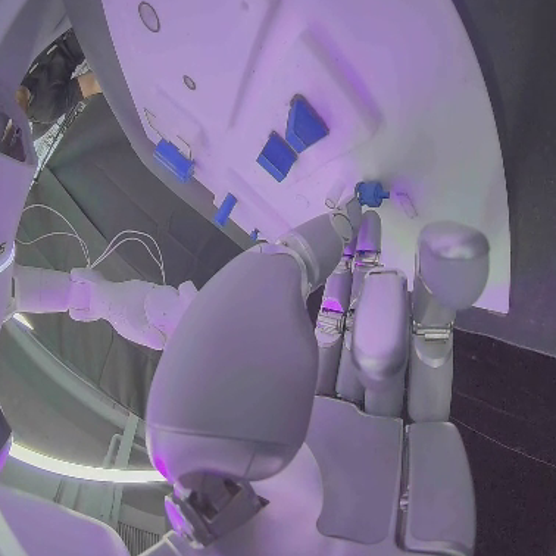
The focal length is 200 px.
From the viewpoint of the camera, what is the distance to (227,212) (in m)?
0.271

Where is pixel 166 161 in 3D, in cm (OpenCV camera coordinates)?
(-17.7, -14.6, 26.9)

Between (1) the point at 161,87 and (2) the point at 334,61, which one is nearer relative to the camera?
(2) the point at 334,61

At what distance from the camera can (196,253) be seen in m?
1.568

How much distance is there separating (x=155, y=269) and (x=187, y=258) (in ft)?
0.913

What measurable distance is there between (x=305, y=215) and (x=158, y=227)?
1.575m

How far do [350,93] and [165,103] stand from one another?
0.199 meters

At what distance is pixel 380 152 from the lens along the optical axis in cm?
9.4

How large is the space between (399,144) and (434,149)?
0.061 feet

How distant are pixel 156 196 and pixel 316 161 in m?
1.717

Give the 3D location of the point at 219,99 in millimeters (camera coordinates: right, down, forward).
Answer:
(-45, -106, 124)

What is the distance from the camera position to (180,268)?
148.8 cm

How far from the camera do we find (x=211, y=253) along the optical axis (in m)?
1.628

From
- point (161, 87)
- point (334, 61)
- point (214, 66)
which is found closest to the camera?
point (334, 61)

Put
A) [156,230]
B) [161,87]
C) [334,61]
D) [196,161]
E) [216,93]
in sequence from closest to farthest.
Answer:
[334,61] → [216,93] → [161,87] → [196,161] → [156,230]

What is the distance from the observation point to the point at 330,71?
2.68 inches

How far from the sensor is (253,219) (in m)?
0.305

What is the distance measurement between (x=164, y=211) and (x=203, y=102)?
1.609 metres

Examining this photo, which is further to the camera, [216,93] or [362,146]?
[216,93]

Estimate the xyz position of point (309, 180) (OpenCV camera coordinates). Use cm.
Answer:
(2.6, -6.7, 16.2)

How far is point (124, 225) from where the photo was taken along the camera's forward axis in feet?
4.143

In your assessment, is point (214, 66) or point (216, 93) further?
point (216, 93)

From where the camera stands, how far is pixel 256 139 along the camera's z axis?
14.5 centimetres
